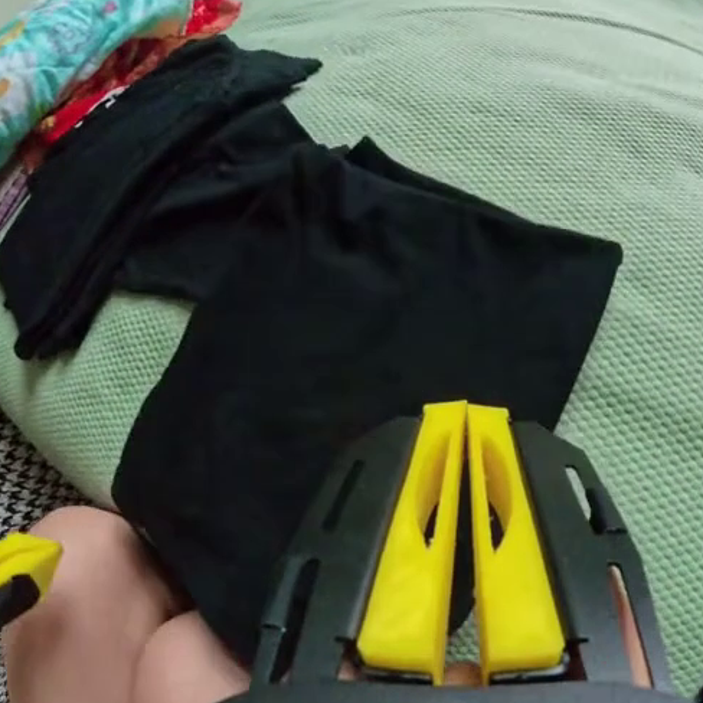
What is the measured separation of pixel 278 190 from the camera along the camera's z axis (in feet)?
0.95

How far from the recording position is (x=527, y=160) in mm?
279

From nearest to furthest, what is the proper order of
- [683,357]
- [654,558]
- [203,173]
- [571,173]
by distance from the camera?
[654,558] → [683,357] → [571,173] → [203,173]

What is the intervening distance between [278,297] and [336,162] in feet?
0.35

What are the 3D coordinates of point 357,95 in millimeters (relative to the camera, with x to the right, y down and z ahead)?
(-8, -242, 352)

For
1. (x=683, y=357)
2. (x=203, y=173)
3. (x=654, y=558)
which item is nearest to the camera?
(x=654, y=558)

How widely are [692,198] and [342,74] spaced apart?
1.140ft

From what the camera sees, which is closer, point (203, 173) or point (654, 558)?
point (654, 558)

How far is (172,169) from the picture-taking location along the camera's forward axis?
1.119ft

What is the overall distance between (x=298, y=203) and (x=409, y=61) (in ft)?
0.72

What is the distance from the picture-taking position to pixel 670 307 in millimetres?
208

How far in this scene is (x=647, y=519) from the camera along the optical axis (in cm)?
16.7

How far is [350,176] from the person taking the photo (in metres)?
0.28

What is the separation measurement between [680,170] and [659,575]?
0.32 m

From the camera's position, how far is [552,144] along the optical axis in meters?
0.28

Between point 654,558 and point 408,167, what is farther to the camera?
point 408,167

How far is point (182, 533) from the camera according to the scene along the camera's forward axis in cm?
24.2

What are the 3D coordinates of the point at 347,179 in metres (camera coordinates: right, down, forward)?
(-0.007, -0.122, 0.281)

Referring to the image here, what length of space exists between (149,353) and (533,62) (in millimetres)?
439

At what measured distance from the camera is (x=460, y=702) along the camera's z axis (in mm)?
39

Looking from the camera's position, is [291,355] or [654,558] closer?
[654,558]

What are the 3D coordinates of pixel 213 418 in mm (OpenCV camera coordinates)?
(-93, 41, 264)

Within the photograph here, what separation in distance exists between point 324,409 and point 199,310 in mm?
123
